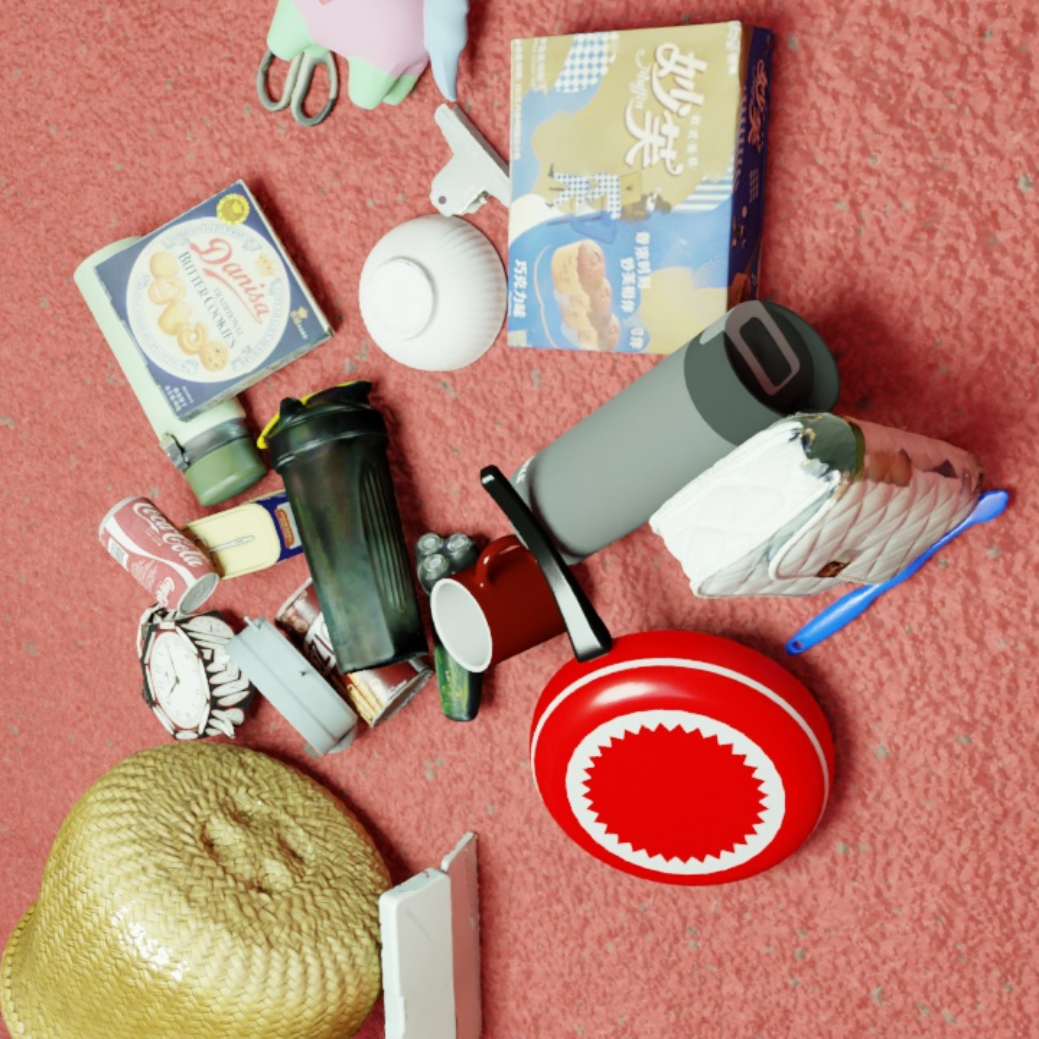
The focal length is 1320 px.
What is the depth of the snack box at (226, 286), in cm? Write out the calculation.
Edges: (167, 222), (259, 381)
Real size parallel to the image plane ≈ 14.8 cm
Size in pixels = √((259 - 167)² + (381 - 222)²) = 184 px
Depth = focal length · real size / size in pixels = 1320 · 14.8 / 184 = 106.2 cm
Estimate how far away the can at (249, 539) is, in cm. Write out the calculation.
Edges: (184, 533), (287, 497)
Real size parallel to the image plane ≈ 9.1 cm
Size in pixels = √((287 - 184)² + (533 - 497)²) = 109 px
Depth = focal length · real size / size in pixels = 1320 · 9.1 / 109 = 110.2 cm
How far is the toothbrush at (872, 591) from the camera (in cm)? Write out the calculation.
Edges: (787, 652), (1008, 491)
Real size parallel to the image plane ≈ 17.9 cm
Size in pixels = √((1008 - 787)² + (652 - 491)²) = 273 px
Depth = focal length · real size / size in pixels = 1320 · 17.9 / 273 = 86.5 cm
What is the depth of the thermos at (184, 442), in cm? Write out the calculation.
Edges: (93, 251), (240, 494)
Real size parallel to the image plane ≈ 24.1 cm
Size in pixels = √((240 - 93)² + (494 - 251)²) = 284 px
Depth = focal length · real size / size in pixels = 1320 · 24.1 / 284 = 112.0 cm
